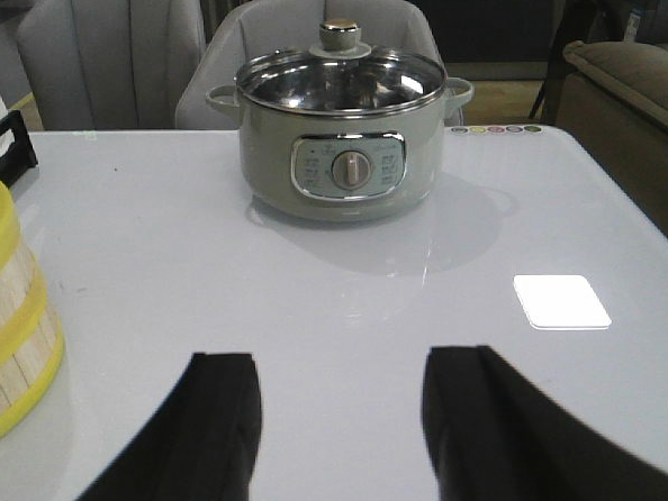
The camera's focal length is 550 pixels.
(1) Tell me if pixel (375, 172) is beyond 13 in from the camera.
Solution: yes
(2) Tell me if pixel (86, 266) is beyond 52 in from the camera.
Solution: no
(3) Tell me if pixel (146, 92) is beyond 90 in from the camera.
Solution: no
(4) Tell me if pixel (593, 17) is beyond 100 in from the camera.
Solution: no
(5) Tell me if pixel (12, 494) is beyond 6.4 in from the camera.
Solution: yes
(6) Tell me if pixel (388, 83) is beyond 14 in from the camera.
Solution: yes
